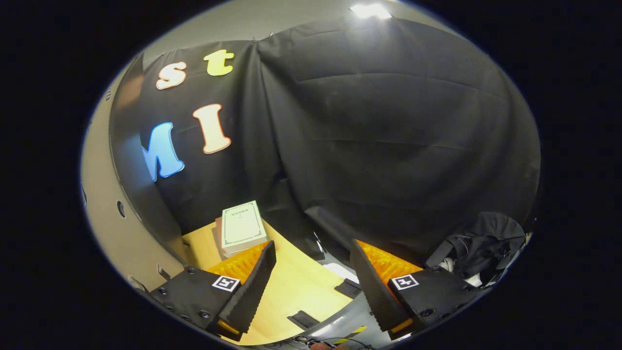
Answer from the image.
Prompt: Give me the depth of the spot at (x=320, y=118). Give it in centimeters.
Response: 68.5 centimetres or so.

Prompt: distance from the spot at (x=238, y=196) to the spot at (x=204, y=210)? Give it in centimeters.
Response: roughly 21.4 centimetres

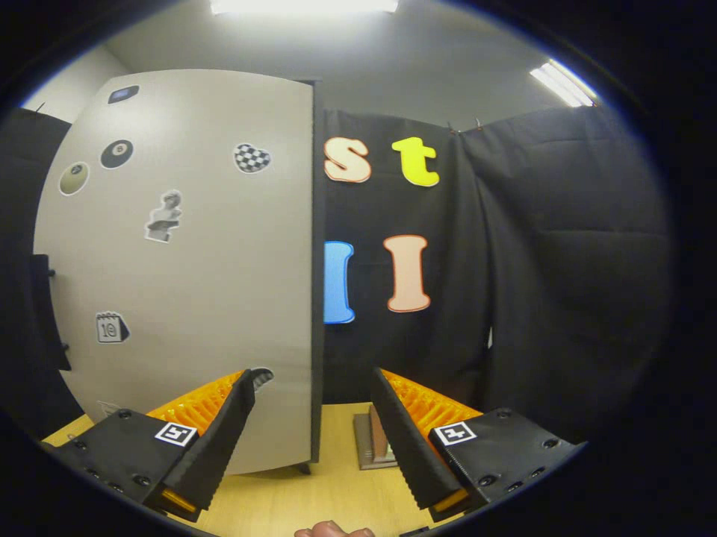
Prompt: Give me the depth of the spot at (x=336, y=110). Give it in centimeters.
Response: 87.0 centimetres or so.

Prompt: distance from the spot at (x=336, y=165) to the spot at (x=336, y=110)? Give it in centimeters.
Response: roughly 34.3 centimetres

